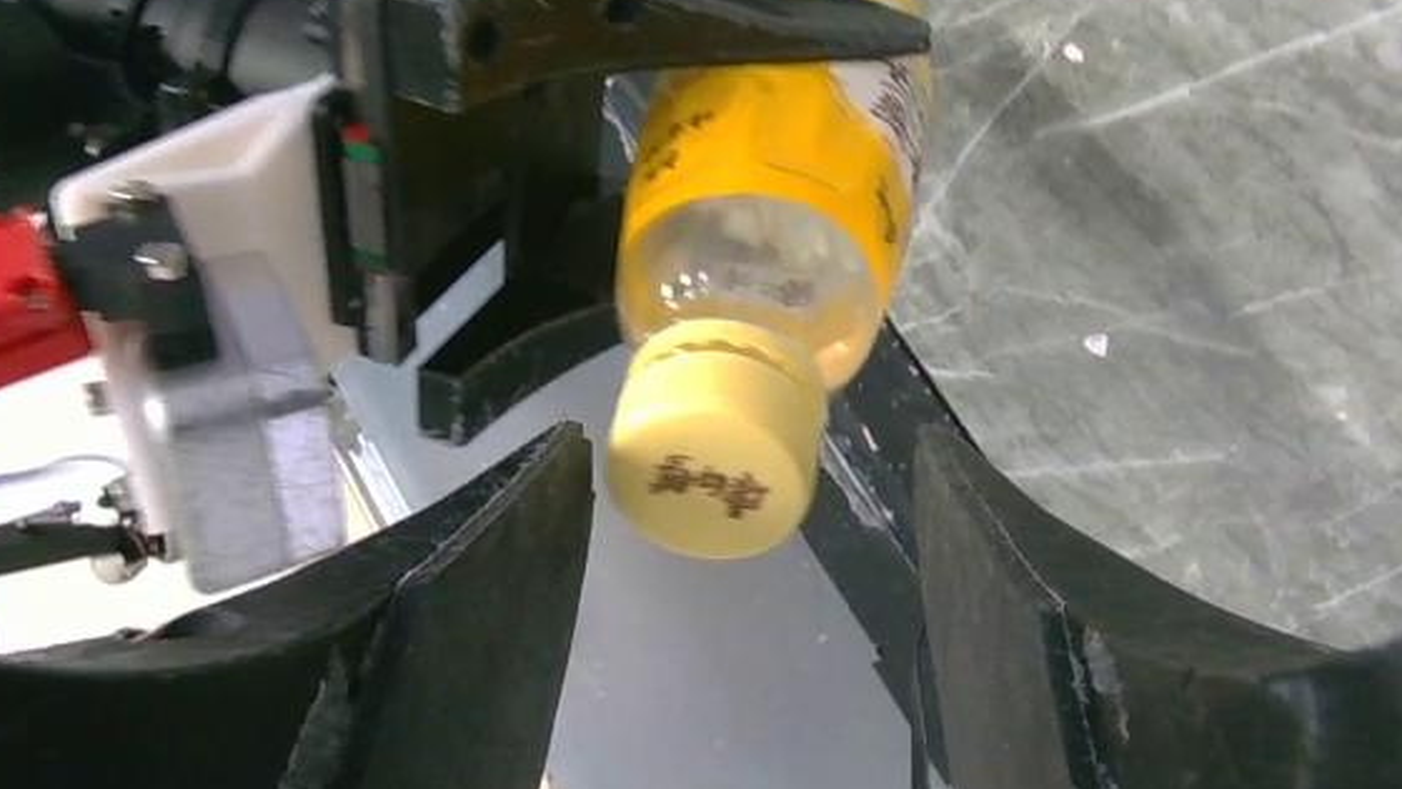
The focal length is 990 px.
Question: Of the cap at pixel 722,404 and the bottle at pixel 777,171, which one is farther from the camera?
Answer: The bottle

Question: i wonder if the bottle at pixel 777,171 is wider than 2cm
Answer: Yes

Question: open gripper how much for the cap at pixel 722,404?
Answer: 3cm

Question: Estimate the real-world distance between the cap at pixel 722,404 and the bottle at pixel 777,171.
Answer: 6cm

